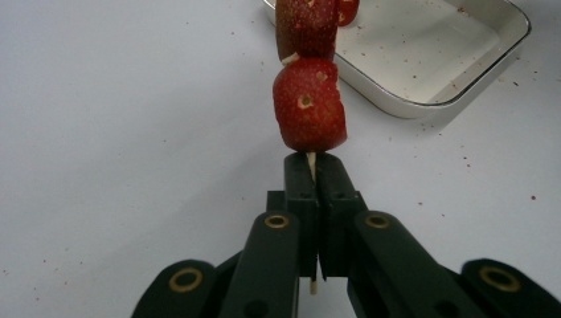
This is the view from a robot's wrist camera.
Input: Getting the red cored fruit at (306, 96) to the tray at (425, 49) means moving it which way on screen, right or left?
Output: right
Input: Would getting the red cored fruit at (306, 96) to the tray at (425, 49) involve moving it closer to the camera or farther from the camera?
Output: farther
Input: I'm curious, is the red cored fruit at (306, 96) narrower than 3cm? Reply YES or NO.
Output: YES
